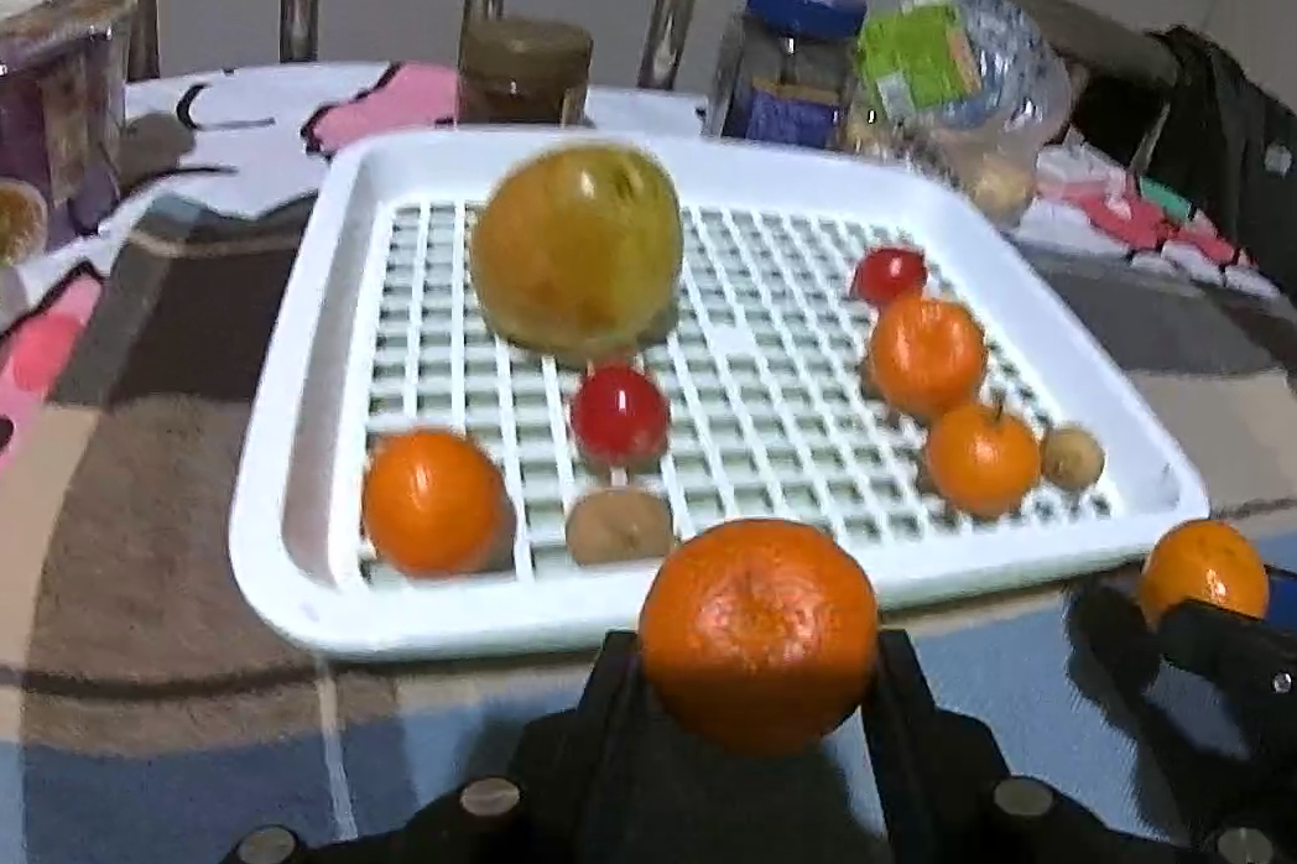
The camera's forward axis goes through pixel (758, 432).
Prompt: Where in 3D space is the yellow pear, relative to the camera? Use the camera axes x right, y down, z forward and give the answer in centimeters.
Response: [-5.1, -6.0, 21.3]

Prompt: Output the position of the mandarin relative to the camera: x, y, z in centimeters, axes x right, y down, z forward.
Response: [0.1, 2.6, 10.5]

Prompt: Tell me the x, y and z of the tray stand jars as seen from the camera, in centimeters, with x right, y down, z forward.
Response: [-11.3, -19.2, 33.5]

